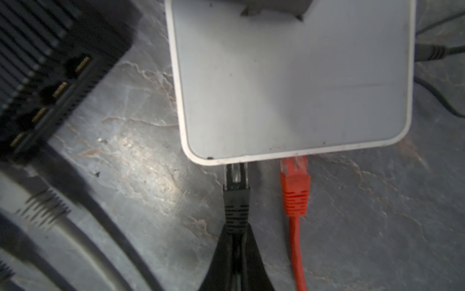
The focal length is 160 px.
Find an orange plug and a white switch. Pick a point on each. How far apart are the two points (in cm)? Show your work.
Orange plug: at (294, 186), depth ≈ 8.5 cm
White switch: at (289, 83), depth ≈ 7.2 cm
Gap across the image ≈ 4.6 cm
Depth gap = 8.5 − 7.2 = 1.3 cm
Total distance = √(gap across the image² + depth gap²) = √(4.6² + 1.3²) = 4.8 cm
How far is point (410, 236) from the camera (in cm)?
10.7
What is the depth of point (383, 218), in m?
0.104
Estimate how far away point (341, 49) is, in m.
0.072
